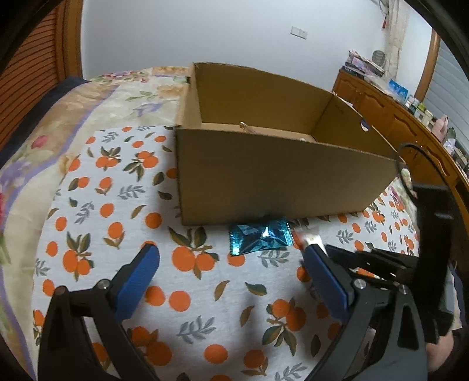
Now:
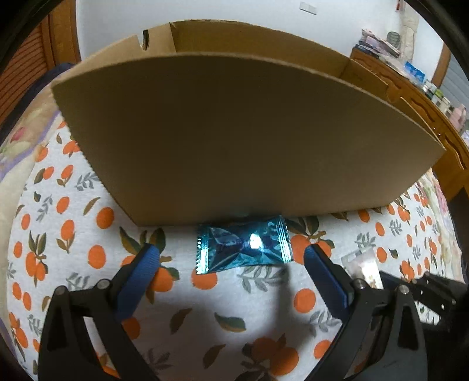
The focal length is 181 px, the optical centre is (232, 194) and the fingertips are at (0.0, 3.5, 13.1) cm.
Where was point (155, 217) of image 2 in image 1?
[203, 217]
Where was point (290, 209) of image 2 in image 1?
[291, 213]
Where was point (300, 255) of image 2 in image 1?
[298, 243]
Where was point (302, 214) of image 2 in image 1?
[297, 216]
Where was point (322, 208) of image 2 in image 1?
[313, 212]
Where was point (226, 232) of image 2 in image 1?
[249, 227]
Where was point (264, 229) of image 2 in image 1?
[274, 225]
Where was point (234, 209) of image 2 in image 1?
[256, 211]
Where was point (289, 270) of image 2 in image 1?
[291, 252]
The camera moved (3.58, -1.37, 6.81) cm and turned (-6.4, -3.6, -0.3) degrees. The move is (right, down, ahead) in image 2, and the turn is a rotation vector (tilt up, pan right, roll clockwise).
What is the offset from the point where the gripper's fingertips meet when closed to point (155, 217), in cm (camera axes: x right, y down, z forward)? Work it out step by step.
In image 1: (203, 217)
Lens distortion: too large to triangulate
Depth ≈ 12.1 cm
Right of the camera ≈ -5.5 cm
Down from the camera ≈ 1.6 cm
From the fingertips = (right, down, depth) - fingertips = (-5.5, 1.6, 12.1) - (0.0, 3.5, 13.1) = (-5.5, -1.9, -1.0) cm
Between the fingers? no
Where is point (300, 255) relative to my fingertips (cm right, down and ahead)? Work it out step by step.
In image 1: (298, 243)
Lens distortion: small
With the camera's turn undone = (298, 243) rotated by (6.4, 3.6, 0.3) degrees = (309, 223)
Shift in y = 223 - 255 = -32 px
Pixels from centre = 223 - 194 = 29 px
Depth = (focal length * move down - pixels from centre * move ahead) / shift = (181 * (-1.37) - 29 * 6.81) / (-32) = (-247.97 - 197.49) / (-32) = -445.46 / (-32) = 13.9 cm
Right of the camera ≈ 5.7 cm
Down from the camera ≈ 5.2 cm
From the fingertips = (right, down, depth) - fingertips = (5.7, 5.2, 13.9) - (0.0, 3.5, 13.1) = (5.7, 1.7, 0.8) cm
Between the fingers? no
